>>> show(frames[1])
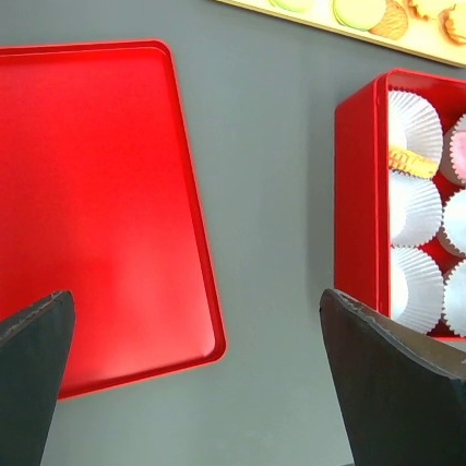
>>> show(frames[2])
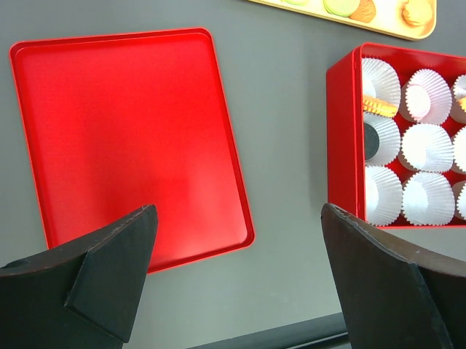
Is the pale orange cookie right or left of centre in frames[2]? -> right
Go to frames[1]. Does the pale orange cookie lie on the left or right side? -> right
